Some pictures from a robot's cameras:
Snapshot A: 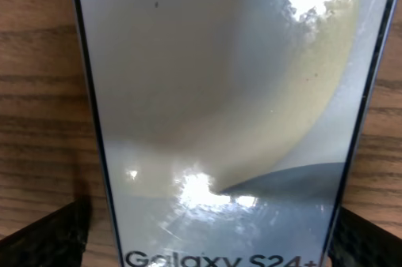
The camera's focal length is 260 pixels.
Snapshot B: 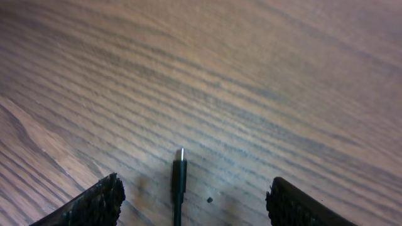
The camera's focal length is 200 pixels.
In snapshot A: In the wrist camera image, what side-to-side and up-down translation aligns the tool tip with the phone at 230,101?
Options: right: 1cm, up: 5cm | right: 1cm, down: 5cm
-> right: 1cm, up: 5cm
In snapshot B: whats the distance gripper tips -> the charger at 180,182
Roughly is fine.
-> 4cm.
